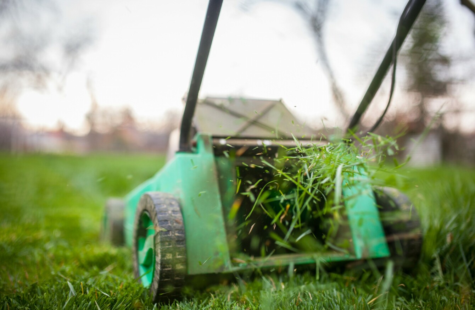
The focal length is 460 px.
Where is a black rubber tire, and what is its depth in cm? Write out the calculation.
Pixel: (163, 244)
Edge pixels: (158, 192), (168, 299)
Apparent span = √((168 − 158)² + (299 − 192)²) = 107 px
True span ≈ 15.4 cm
Distance = focal length × true span ÷ apparent span = 460 × 15.4 ÷ 107 = 66.2 cm
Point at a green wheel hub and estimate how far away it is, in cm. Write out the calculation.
Pixel: (146, 250)
Edge pixels: (145, 211), (146, 286)
Apparent span = √((146 − 145)² + (286 − 211)²) = 75 px
True span ≈ 12.5 cm
Distance = focal length × true span ÷ apparent span = 460 × 12.5 ÷ 75 = 76.7 cm
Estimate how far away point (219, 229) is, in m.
0.700
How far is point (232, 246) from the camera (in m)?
0.703
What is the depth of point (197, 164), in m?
0.748
